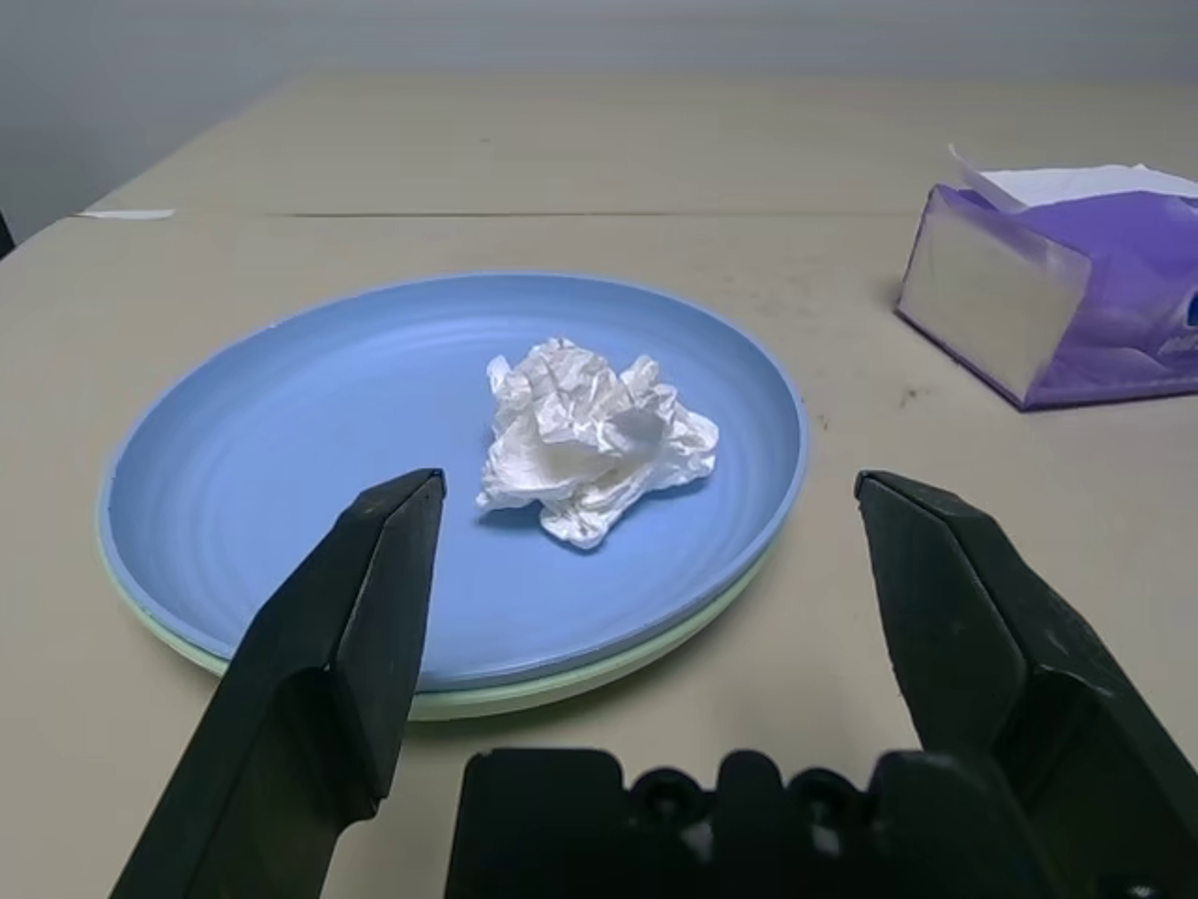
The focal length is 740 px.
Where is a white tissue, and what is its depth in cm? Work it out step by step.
Pixel: (592, 439)
Endpoints: (492, 427), (710, 472)
Apparent size = sqrt((710 - 492)^2 + (472 - 427)^2) = 223 px
Physical size ≈ 5.9 cm
Distance from the camera = focal length * physical size / apparent size = 740 * 5.9 / 223 = 19.6 cm
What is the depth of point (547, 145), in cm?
61.3
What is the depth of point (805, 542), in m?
0.22
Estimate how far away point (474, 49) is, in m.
1.05
